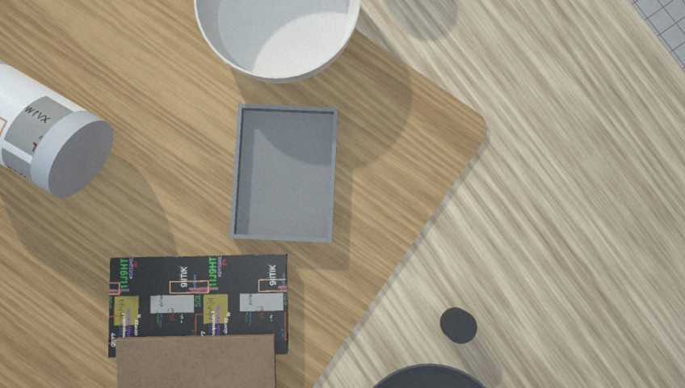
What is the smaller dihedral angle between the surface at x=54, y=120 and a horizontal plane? 30°
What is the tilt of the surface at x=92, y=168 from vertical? 0°
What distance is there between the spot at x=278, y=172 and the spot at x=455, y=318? 181mm
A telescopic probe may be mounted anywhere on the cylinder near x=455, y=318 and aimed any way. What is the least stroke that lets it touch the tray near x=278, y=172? 106mm
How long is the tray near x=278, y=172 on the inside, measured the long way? 102mm
